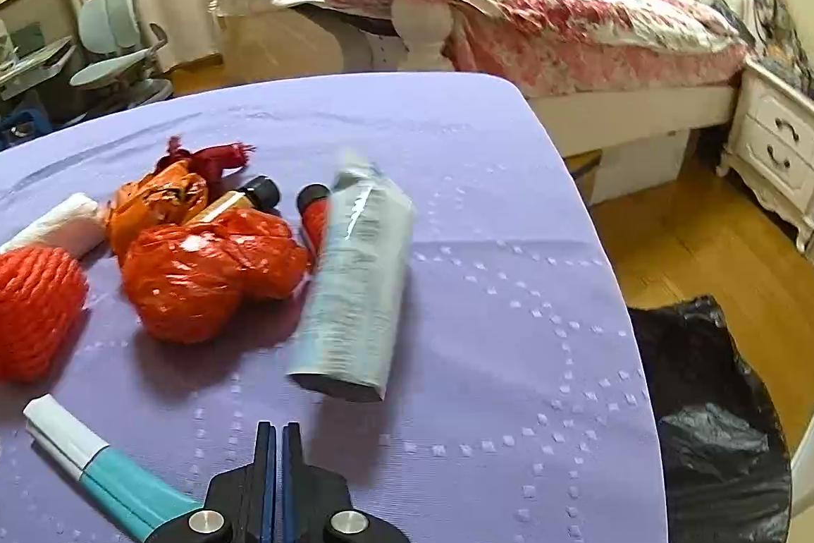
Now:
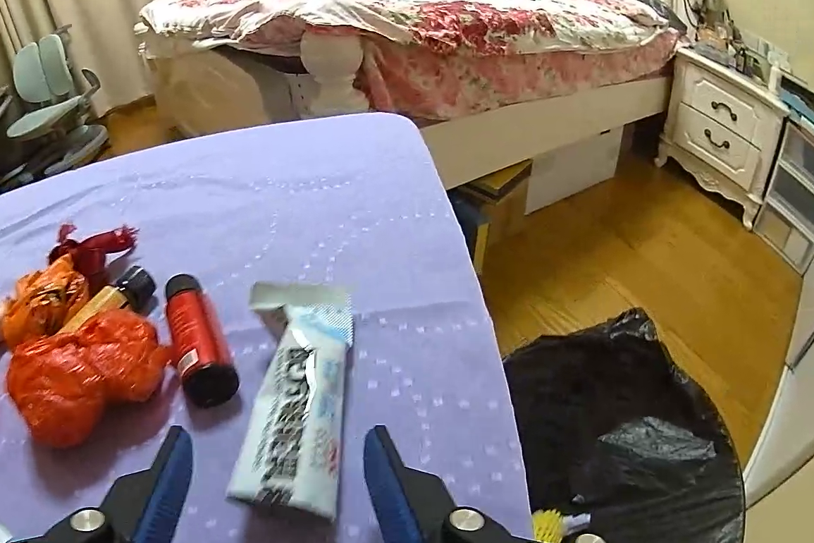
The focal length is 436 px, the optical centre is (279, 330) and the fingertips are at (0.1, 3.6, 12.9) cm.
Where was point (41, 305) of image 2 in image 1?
[161, 200]
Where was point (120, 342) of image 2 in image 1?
[263, 235]
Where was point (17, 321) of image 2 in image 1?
[131, 216]
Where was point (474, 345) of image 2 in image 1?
[599, 281]
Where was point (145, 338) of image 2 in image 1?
[286, 236]
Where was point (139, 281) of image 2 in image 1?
[265, 191]
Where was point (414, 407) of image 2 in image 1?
[554, 328]
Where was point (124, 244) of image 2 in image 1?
[238, 160]
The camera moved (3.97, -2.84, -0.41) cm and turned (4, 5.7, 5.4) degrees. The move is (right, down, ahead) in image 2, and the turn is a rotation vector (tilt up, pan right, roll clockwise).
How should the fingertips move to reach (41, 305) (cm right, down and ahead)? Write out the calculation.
In image 1: (161, 200)
Lens distortion: too large to triangulate
Estimated depth ≈ 19.3 cm
Right of the camera ≈ -11.8 cm
Down from the camera ≈ -1.2 cm
From the fingertips = (right, down, depth) - fingertips = (-11.8, -1.2, 19.3) - (0.1, 3.6, 12.9) = (-11.9, -4.8, 6.4) cm
If I closed now, would that point be between the fingertips? no
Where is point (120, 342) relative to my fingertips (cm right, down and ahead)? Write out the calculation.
In image 1: (263, 235)
Lens distortion: too large to triangulate
Estimated depth ≈ 17.1 cm
Right of the camera ≈ -6.5 cm
Down from the camera ≈ 0.5 cm
From the fingertips = (right, down, depth) - fingertips = (-6.5, 0.5, 17.1) - (0.1, 3.6, 12.9) = (-6.6, -3.1, 4.2) cm
If I closed now, would that point be between the fingertips? no
